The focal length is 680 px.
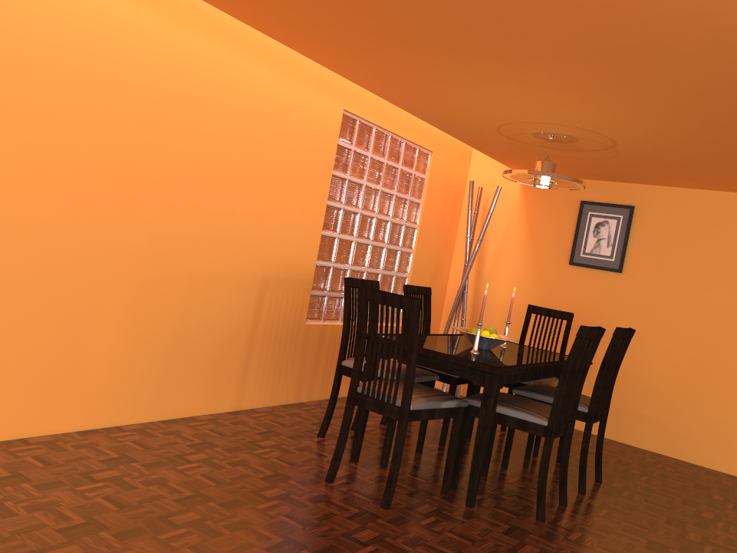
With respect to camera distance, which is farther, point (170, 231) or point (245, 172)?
point (245, 172)

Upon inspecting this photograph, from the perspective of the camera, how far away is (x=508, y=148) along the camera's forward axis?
13.6 ft

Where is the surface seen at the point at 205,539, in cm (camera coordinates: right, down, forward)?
(-49, 79, 203)

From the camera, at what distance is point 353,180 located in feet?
13.4

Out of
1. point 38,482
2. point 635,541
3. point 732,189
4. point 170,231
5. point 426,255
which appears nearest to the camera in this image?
point 38,482

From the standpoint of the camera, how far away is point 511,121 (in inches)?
135

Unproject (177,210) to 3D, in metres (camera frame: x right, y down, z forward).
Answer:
(-0.85, -0.29, 3.02)

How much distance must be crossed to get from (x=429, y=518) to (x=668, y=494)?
161 cm

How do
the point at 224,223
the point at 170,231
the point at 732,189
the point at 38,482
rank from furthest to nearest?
the point at 732,189
the point at 224,223
the point at 170,231
the point at 38,482

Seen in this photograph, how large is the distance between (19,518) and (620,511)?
2406 mm

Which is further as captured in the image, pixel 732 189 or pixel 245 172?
pixel 732 189

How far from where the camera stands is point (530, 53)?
93.1 inches

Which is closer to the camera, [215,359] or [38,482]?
[38,482]

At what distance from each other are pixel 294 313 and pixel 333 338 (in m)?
0.44

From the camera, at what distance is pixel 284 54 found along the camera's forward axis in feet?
11.2

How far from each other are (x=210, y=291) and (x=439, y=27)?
167cm

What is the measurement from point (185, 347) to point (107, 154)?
98cm

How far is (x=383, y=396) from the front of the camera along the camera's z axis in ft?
8.65

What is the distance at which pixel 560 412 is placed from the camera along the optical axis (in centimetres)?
278

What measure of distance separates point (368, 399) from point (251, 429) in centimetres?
85

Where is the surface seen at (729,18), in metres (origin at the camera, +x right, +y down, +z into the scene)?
(0.96, -0.68, 1.80)

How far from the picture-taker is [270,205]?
11.5 ft

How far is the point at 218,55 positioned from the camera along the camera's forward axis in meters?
3.07
